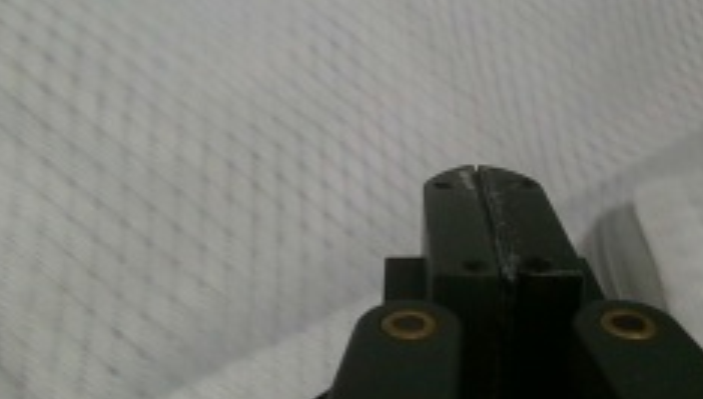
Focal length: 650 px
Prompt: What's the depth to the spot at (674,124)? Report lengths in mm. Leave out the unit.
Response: 201

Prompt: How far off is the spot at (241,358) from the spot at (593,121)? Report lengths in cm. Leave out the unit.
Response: 12.4

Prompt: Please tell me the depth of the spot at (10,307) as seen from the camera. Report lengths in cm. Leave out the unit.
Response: 13.9

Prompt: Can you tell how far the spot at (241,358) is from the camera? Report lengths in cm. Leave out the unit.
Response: 14.5

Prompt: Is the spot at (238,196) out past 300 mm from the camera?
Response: Nope.

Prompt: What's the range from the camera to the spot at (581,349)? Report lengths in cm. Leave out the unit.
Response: 7.1

